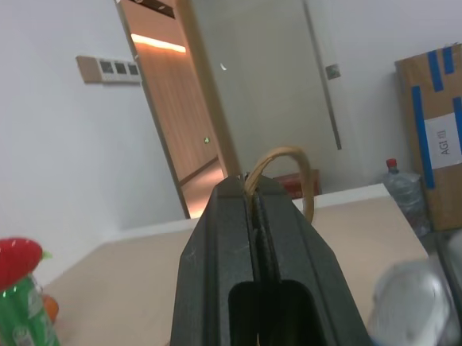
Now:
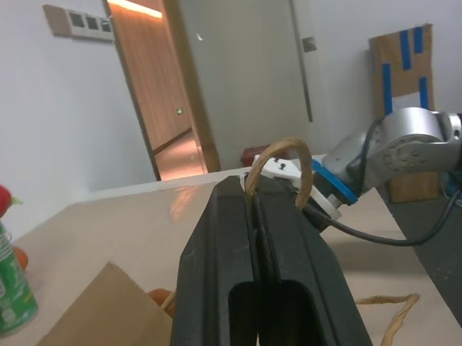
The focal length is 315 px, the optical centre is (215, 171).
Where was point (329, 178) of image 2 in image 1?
moved
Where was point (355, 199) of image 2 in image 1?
moved
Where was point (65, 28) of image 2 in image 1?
[96, 75]
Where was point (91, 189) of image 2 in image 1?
[120, 229]
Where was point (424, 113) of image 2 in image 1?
moved
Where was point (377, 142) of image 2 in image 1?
moved
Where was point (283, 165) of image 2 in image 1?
hidden
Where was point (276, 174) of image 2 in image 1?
hidden
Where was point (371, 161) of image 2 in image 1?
moved
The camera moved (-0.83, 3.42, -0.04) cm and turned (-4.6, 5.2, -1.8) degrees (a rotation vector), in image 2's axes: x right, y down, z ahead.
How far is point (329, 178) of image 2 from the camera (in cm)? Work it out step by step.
In image 1: it moved, so can't triangulate
Depth by eye ≈ 32.1 cm
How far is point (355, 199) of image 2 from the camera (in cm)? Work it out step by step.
In image 1: it moved, so can't triangulate
Depth by eye ≈ 32.2 cm
